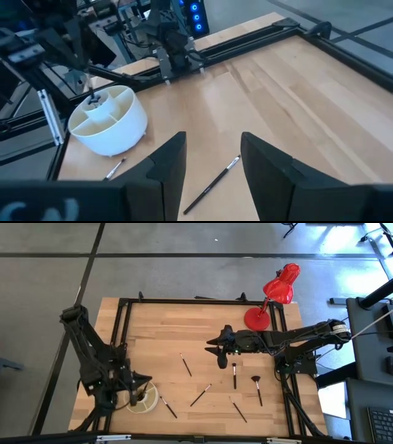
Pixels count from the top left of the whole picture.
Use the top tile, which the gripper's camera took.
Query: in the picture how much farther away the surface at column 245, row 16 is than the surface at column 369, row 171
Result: Approximately 234.8 centimetres.
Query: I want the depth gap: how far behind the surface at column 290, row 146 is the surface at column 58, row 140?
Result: Approximately 15.3 centimetres.
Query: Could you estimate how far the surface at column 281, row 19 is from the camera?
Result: Approximately 65.6 centimetres.
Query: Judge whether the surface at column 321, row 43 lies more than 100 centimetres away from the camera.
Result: No.
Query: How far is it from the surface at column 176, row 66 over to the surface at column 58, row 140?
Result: Approximately 37.0 centimetres.
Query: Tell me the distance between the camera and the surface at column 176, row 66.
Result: Approximately 58.6 centimetres.
